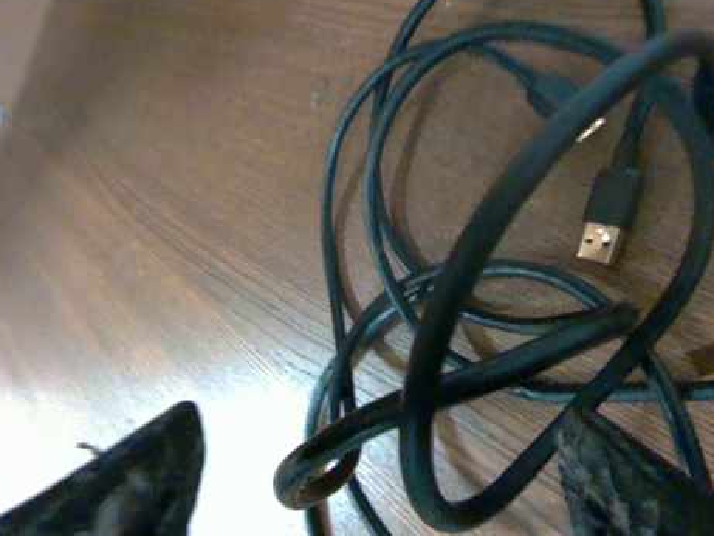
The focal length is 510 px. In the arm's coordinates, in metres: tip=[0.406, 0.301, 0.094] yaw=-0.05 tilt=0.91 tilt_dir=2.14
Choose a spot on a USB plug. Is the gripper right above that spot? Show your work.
USB plug: at (612, 203)
Where the gripper would land: (555, 420)
Error right in the picture ≈ 0.029 m
Error up in the picture ≈ 0.070 m
Picture right, in the arm's axes = (cos(yaw), sin(yaw)) = (cos(-0.05), sin(-0.05)) = (0.999, -0.050)
Picture up, in the arm's axes = (-sin(yaw), cos(yaw)) = (0.050, 0.999)
Move = error right × picture right + error up × picture up = 0.029 × (0.999, -0.050) + 0.070 × (0.050, 0.999) = (0.032, 0.068) m
Target = tip + move = (0.406, 0.301) + (0.032, 0.068) = (0.438, 0.369) m
Distance to move = √(0.032² + 0.068²) = 0.075 m
Lined up (within 0.02 m)? 0.075 ≥ 0.02, so no
